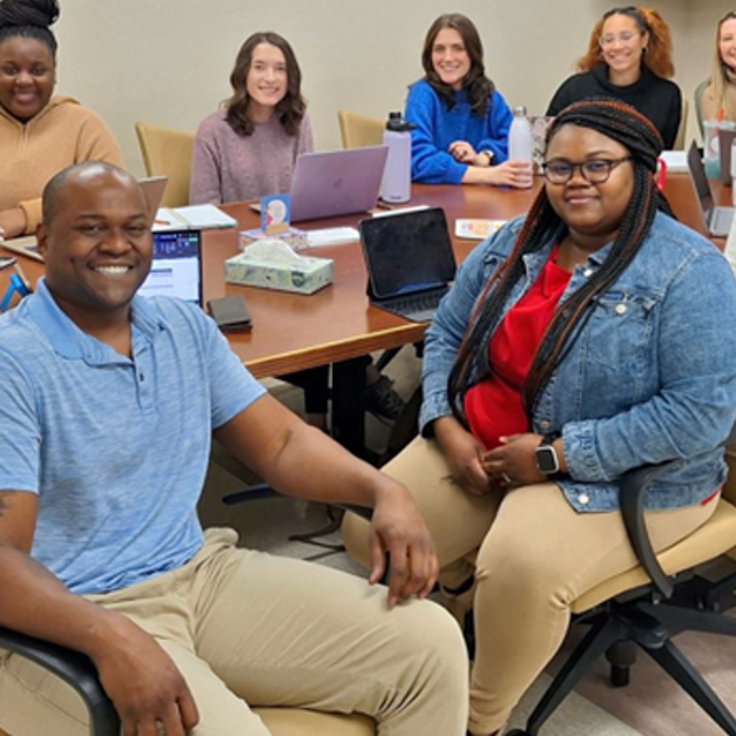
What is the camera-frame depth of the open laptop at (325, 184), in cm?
337.1
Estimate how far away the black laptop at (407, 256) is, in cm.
267.0
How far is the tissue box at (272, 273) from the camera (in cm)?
273.4
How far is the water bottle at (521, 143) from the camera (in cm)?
390.8
